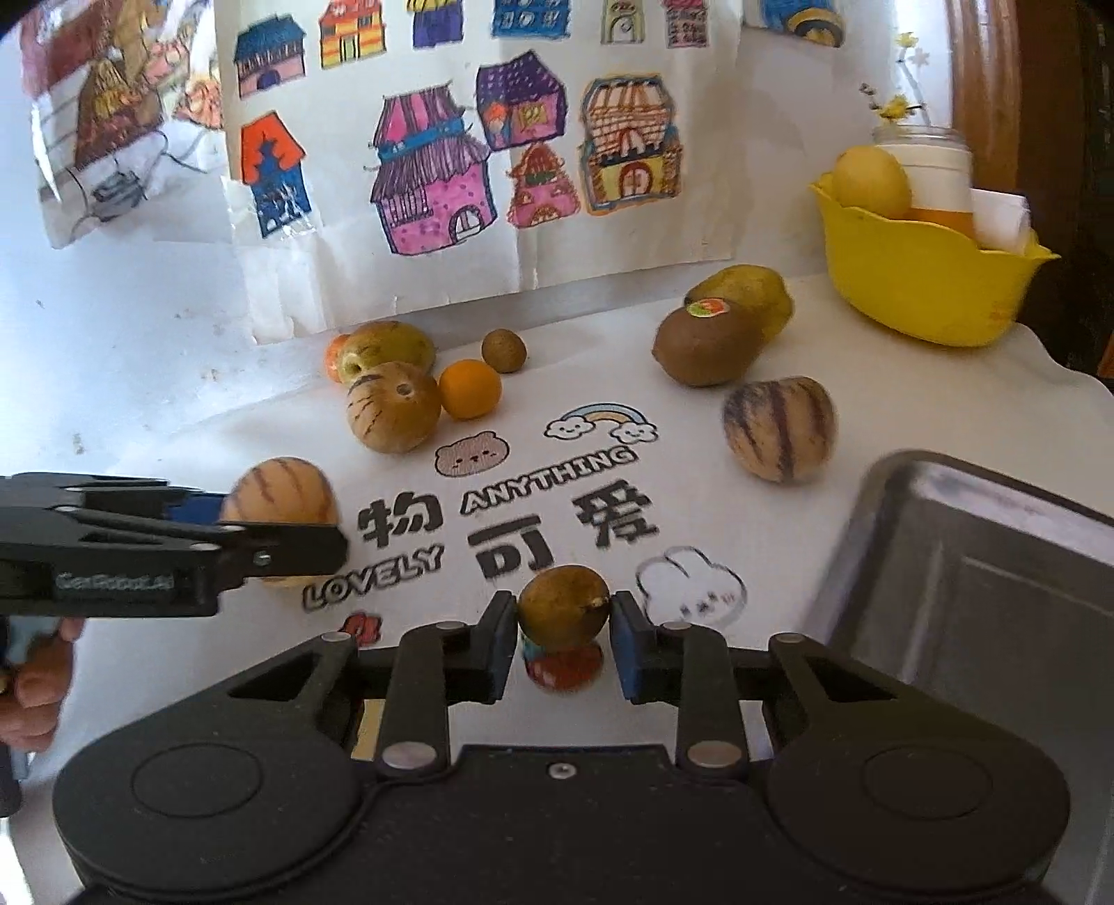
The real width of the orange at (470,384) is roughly 3.3 cm.
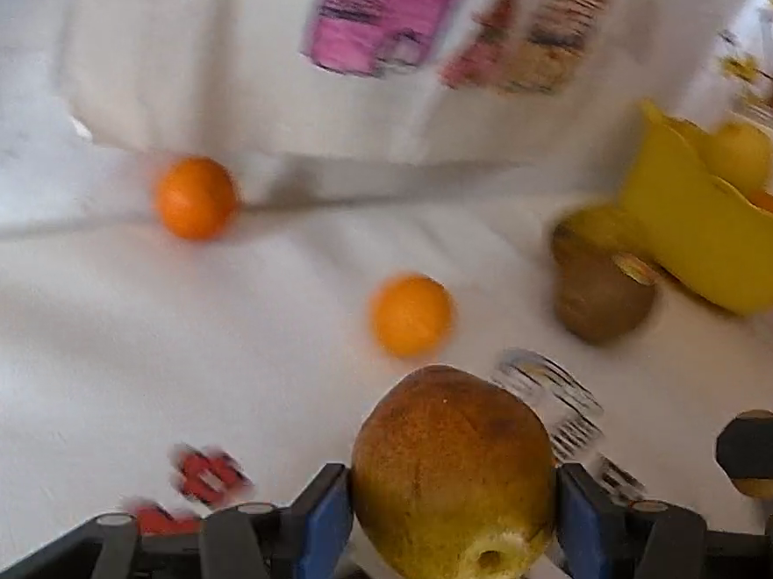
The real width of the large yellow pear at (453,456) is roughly 4.9 cm.
